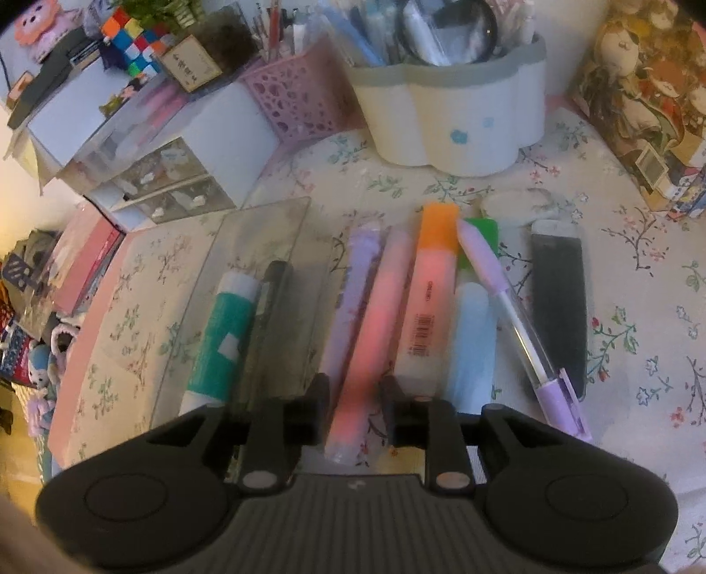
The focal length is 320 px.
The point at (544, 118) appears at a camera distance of 211 mm.
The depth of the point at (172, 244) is 301 mm.
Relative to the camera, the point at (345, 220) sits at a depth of 235 mm.
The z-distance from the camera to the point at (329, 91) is 267 mm.
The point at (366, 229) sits 215 mm from the camera.
